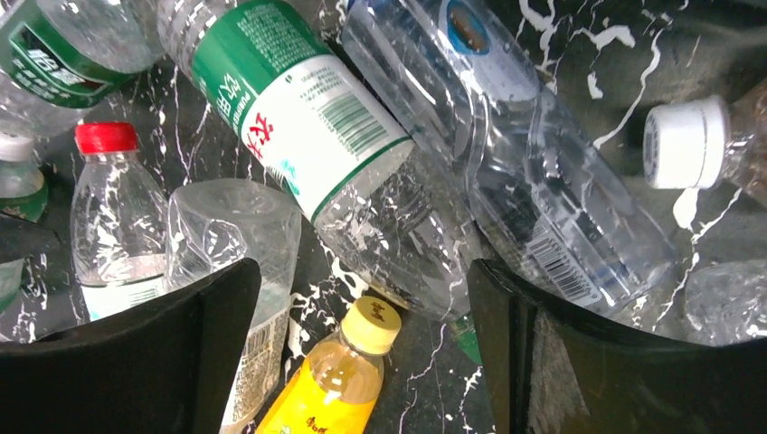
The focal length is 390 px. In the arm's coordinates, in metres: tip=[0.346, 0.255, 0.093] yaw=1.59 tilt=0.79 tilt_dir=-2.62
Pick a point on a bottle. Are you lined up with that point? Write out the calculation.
Bottle: at (118, 201)
Spot straight below the gripper: (387, 250)
Error right in the picture ≈ -0.190 m
Error up in the picture ≈ 0.010 m
Picture right, in the arm's axes = (cos(yaw), sin(yaw)) = (cos(1.59), sin(1.59)) = (-0.019, 1.000)
Picture up, in the arm's axes = (-sin(yaw), cos(yaw)) = (-1.000, -0.019)
Move = error right × picture right + error up × picture up = -0.190 × (-0.019, 1.000) + 0.010 × (-1.000, -0.019) = (-0.006, -0.190) m
New position = tip + move = (0.346, 0.255) + (-0.006, -0.190) = (0.340, 0.065) m
Distance to move = √((-0.006)² + (-0.190)²) = 0.190 m
Lined up (within 0.02 m)? 0.190 ≥ 0.02, so no
